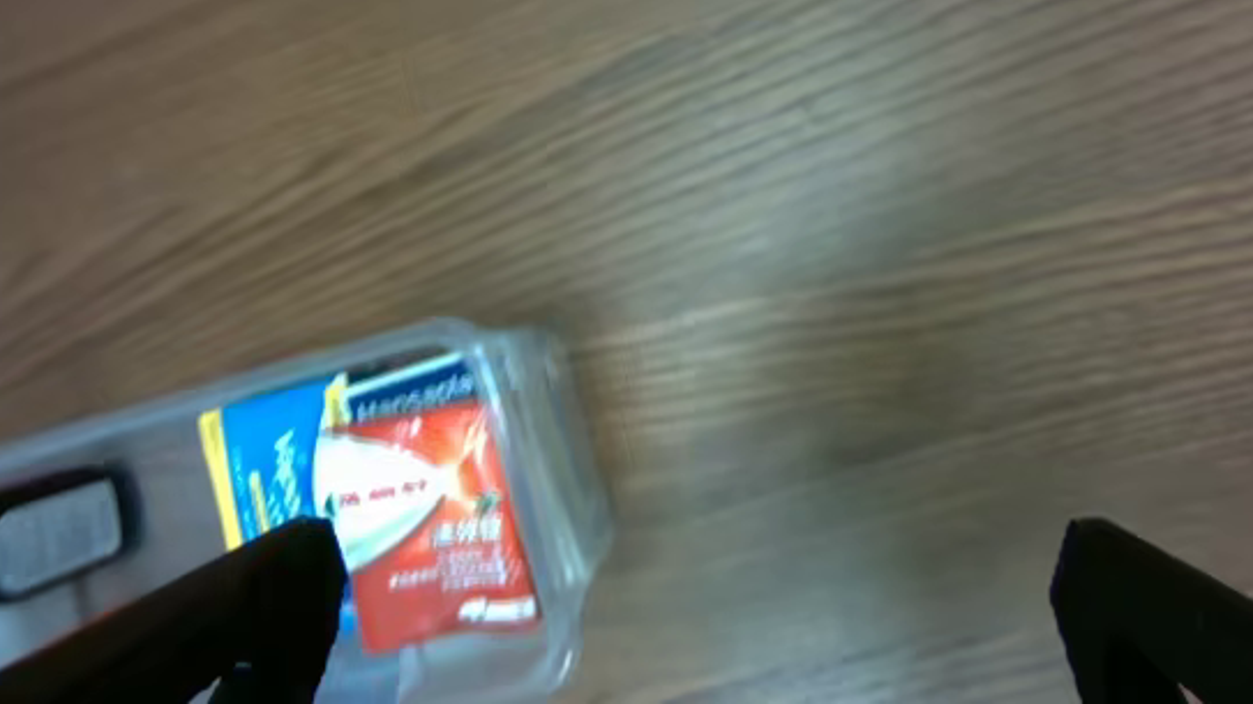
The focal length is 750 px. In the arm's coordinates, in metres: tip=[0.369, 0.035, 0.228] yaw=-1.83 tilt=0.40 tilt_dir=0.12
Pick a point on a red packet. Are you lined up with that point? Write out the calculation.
Red packet: pixel (409, 474)
Going straight down, the gripper lands at: (775, 332)
Error right in the image ≈ -0.131 m
Error up in the image ≈ -0.047 m
Image right, in the arm's axes = (cos(yaw), sin(yaw)) = (cos(-1.83), sin(-1.83)) = (-0.256, -0.967)
Image up, in the arm's axes = (-sin(yaw), cos(yaw)) = (0.967, -0.256)
Move = error right × image right + error up × image up = -0.131 × (-0.256, -0.967) + (-0.047) × (0.967, -0.256) = (-0.012, 0.139) m
Target = tip + move = (0.369, 0.035) + (-0.012, 0.139) = (0.357, 0.174) m
Length of the move = √((-0.012)² + 0.139²) = 0.140 m
Lined up (within 0.02 m)? 0.140 ≥ 0.02, so no
